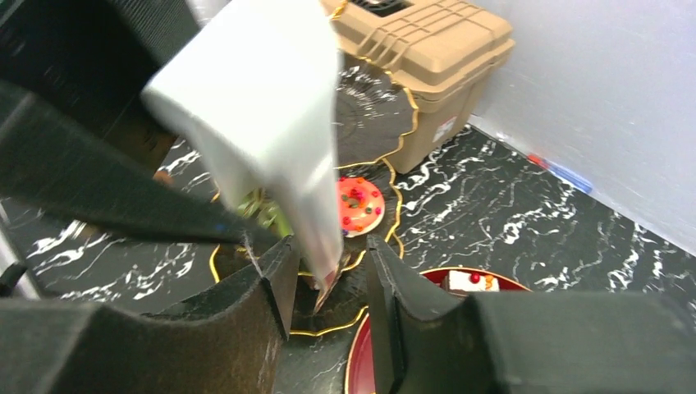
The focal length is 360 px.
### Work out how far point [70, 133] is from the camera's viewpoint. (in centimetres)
About 8.2 centimetres.

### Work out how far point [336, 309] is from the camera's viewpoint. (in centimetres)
About 43.6 centimetres.

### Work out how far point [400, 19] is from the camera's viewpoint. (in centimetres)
About 49.9 centimetres.

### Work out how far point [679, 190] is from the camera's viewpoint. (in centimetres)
About 54.3 centimetres.

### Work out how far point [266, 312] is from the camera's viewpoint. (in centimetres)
About 8.9 centimetres.

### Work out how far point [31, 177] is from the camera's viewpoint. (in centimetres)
About 7.8 centimetres.

